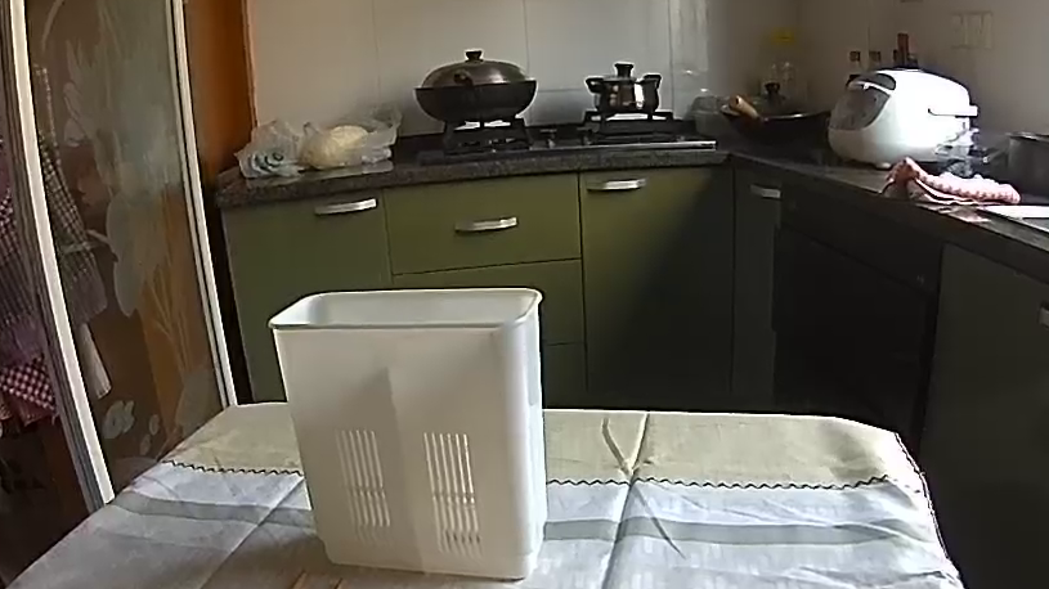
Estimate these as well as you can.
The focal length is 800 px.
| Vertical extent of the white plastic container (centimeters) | 15.4 |
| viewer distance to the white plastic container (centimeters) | 41.5 |
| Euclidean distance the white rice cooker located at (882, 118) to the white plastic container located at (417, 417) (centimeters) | 142.2 |
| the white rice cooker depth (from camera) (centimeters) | 143.5 |
